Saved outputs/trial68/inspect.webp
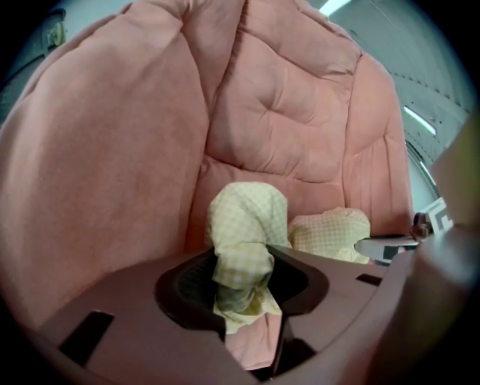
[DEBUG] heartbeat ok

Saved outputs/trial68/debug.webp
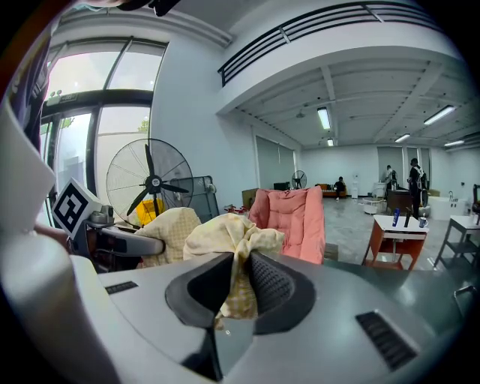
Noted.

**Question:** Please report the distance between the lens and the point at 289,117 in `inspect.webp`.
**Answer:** 232 mm

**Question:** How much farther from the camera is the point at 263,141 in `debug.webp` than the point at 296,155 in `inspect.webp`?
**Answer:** 3229 mm

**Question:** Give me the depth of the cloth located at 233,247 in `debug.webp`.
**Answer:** 105 mm

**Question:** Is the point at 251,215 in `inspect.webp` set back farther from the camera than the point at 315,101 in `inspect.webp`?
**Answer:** no

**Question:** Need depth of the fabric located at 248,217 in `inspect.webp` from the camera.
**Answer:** 93 mm

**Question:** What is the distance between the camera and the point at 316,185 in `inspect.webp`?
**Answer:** 276 mm

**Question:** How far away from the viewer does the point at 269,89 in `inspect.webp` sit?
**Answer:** 185 mm

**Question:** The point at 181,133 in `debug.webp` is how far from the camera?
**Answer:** 1615 mm

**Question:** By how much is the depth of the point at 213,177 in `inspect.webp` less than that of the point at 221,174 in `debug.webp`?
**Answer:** 2043 mm

